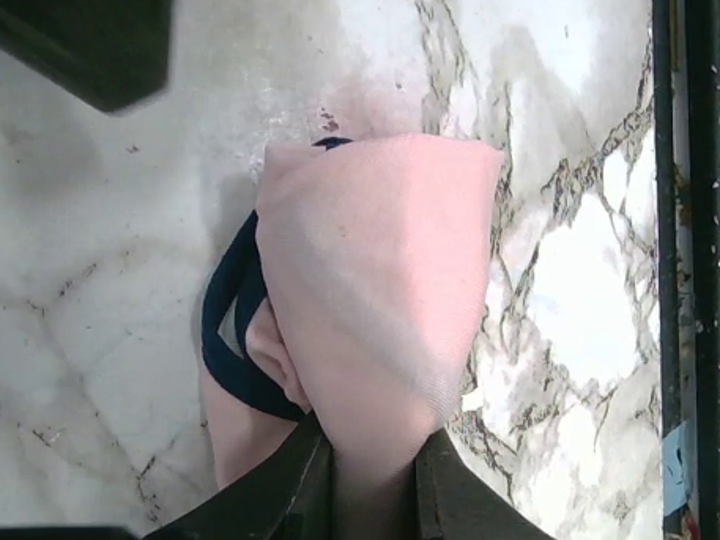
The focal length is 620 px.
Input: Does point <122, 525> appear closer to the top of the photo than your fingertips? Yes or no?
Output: no
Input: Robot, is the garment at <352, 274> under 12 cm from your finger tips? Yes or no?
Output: yes
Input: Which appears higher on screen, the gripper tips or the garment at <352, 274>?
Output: the garment at <352, 274>
